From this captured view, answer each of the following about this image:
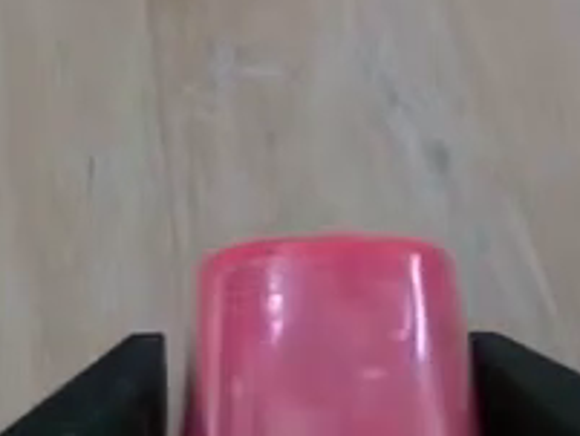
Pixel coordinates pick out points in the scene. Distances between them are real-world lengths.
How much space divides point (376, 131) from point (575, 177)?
0.03 metres

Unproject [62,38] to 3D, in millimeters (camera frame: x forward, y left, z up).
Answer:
(153, 38, 30)

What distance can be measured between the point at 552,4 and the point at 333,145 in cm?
4.0

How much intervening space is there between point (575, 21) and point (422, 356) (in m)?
0.07

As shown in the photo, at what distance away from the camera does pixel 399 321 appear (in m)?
0.09

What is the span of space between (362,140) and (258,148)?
15mm

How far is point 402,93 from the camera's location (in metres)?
0.14

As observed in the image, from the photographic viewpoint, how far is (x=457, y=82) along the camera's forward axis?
0.450ft

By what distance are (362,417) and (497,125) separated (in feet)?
0.20

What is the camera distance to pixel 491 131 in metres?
0.13

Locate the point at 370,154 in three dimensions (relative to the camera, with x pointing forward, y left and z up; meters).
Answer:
(0.133, -0.011, 0.009)

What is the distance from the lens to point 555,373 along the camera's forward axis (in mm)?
94

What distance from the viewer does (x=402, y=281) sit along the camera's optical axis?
90 millimetres

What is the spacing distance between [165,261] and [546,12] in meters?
0.07

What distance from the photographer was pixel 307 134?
0.449ft

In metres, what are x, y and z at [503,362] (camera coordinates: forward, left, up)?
(0.098, -0.022, -0.015)

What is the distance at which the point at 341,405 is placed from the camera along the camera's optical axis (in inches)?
3.32

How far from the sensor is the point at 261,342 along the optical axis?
0.09 metres
